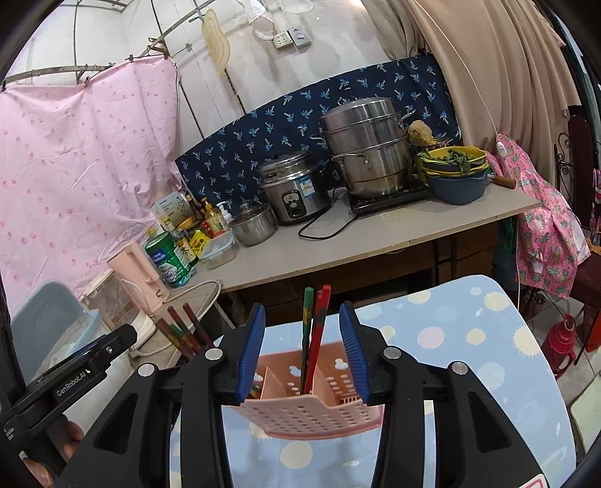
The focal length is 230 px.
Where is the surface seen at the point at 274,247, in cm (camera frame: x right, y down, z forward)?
(-9.8, -1.7, 81.7)

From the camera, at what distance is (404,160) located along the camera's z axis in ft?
2.239

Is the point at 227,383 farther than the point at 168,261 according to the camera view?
No

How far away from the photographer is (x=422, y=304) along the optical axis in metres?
0.399

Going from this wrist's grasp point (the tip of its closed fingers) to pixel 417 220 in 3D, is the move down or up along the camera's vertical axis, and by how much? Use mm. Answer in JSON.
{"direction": "up", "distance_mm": 130}

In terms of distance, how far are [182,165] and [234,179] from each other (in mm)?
328

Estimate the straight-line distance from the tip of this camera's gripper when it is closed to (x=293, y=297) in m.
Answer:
0.714

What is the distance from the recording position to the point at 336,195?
3.520ft

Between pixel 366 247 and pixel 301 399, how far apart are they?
0.463 metres

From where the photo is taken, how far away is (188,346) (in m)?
0.237

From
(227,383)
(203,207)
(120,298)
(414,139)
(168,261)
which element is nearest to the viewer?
(227,383)

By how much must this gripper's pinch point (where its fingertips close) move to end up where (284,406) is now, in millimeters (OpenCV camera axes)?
(-19, 124, 75)

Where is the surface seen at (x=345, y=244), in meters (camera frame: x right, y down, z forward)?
(0.122, -0.021, 0.649)

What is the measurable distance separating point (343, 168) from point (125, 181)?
944 mm

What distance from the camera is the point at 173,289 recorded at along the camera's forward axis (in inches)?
30.64

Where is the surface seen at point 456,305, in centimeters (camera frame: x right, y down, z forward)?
(28.8, 9.9, 35.5)

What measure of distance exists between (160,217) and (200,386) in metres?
1.179

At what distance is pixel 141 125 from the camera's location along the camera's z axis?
0.800m

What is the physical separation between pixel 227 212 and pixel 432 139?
102.7 cm

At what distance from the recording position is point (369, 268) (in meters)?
0.716

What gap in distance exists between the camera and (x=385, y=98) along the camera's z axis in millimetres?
583

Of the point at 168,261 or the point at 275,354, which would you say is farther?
the point at 168,261

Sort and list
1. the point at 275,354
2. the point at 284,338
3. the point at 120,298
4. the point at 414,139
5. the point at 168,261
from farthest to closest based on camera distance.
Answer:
the point at 168,261 → the point at 414,139 → the point at 120,298 → the point at 284,338 → the point at 275,354

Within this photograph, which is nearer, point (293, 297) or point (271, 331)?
point (271, 331)

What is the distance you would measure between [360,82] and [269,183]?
63.0 centimetres

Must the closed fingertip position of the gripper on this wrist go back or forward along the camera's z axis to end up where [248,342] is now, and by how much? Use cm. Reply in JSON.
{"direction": "back", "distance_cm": 4.2}

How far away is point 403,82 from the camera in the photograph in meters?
0.766
